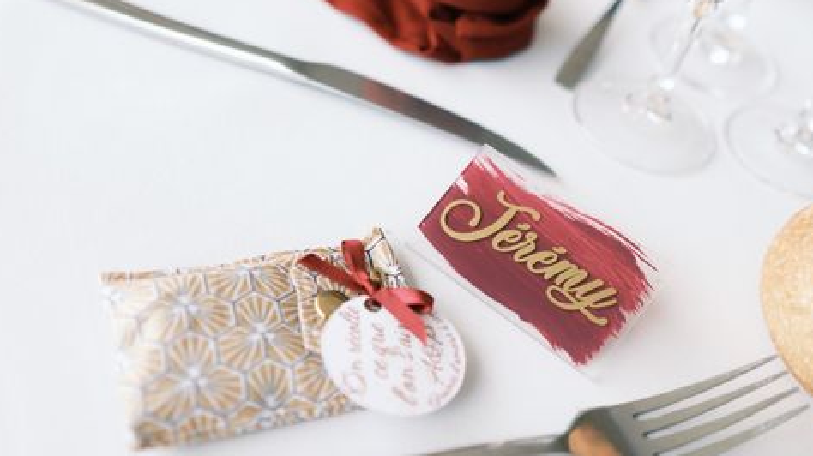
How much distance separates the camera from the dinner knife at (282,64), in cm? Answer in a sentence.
From the viewpoint of this photo, the dinner knife at (282,64) is 42 cm away.
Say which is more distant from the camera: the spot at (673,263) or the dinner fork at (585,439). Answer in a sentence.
Seen from the camera, of the spot at (673,263) and the dinner fork at (585,439) the further one is the spot at (673,263).
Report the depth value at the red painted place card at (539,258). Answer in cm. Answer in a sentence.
In this image, the depth of the red painted place card at (539,258) is roughly 38 cm.
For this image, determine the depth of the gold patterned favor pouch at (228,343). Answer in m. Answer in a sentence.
Seen from the camera, the gold patterned favor pouch at (228,343) lies at a depth of 0.34 m.
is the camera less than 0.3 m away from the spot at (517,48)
No
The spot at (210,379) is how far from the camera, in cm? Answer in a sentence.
From where the picture was taken, the spot at (210,379) is about 33 cm away.
